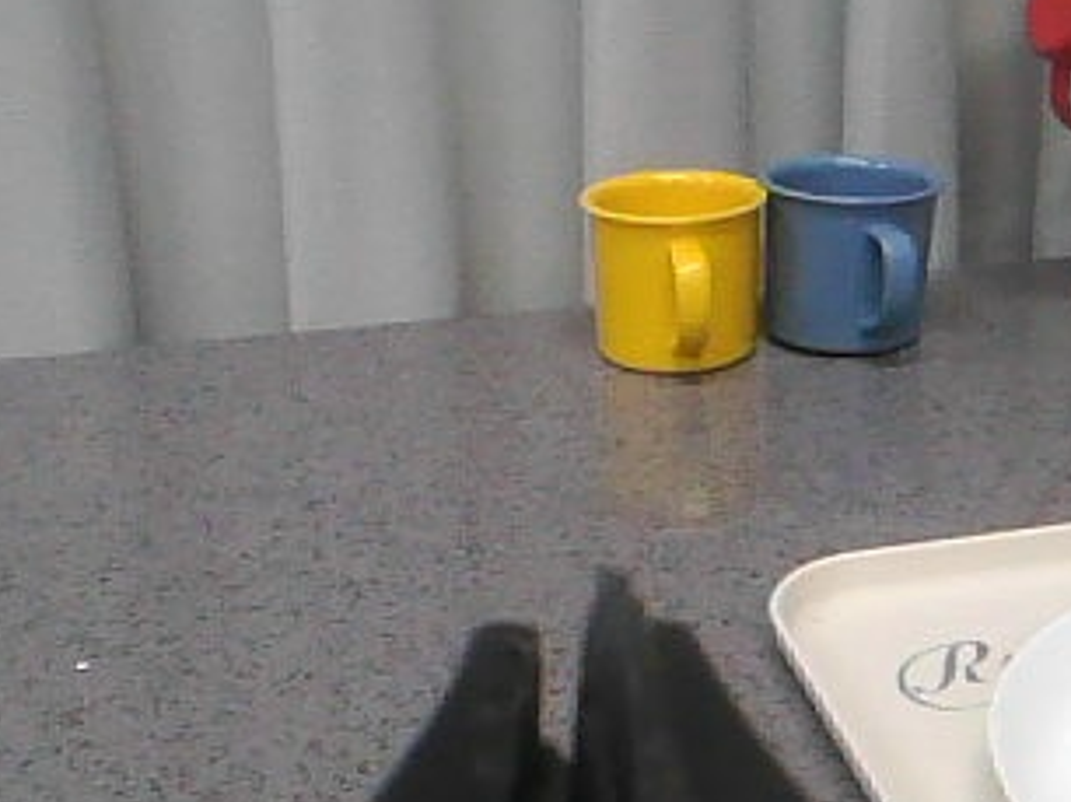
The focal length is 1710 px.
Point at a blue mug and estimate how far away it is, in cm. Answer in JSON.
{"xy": [848, 218], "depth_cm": 67.9}
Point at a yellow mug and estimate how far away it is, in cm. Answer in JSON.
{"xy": [677, 229], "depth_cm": 66.5}
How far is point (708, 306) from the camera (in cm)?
66.9
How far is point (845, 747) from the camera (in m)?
0.42
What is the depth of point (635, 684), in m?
0.11
